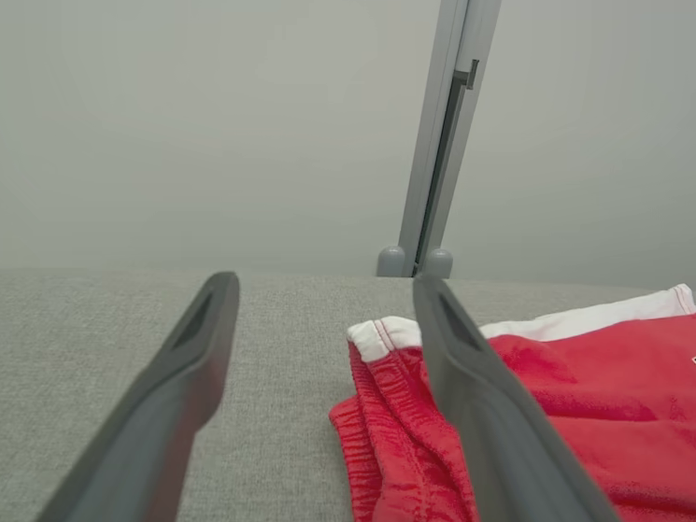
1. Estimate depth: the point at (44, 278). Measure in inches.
13.2 inches
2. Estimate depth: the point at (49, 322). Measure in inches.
11.1 inches
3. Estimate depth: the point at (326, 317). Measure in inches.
12.2 inches
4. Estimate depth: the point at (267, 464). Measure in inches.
7.9 inches
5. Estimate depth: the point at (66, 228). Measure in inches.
24.9 inches
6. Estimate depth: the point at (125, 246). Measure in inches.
25.6 inches
